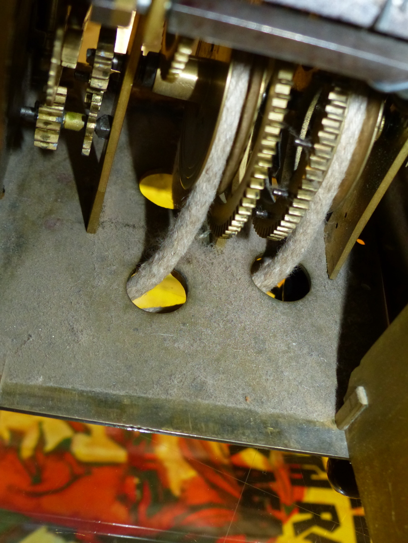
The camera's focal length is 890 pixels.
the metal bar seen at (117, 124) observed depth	28.1 centimetres
